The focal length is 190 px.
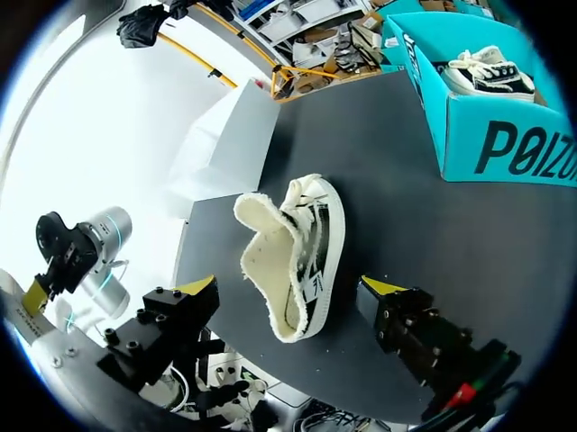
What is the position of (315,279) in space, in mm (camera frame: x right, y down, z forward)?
(33, 82, 229)

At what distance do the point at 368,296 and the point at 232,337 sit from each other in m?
0.39

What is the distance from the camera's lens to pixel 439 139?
17.5 centimetres

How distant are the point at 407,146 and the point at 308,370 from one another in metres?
0.40

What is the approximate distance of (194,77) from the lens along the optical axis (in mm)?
1284

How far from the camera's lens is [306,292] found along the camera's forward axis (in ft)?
0.72

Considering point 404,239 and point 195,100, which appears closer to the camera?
point 404,239

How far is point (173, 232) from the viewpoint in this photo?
1151 mm

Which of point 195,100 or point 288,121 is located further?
point 195,100

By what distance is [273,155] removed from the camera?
0.46m

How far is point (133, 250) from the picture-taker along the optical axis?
1.08 m

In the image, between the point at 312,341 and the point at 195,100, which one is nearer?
the point at 312,341

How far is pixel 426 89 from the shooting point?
15.5 cm

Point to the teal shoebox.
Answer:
(505, 143)

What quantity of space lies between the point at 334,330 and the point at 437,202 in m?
0.23

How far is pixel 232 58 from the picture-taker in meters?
1.49

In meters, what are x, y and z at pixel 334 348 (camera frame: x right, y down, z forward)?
(0.065, 0.200, 0.225)

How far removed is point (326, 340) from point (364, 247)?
15.4 centimetres
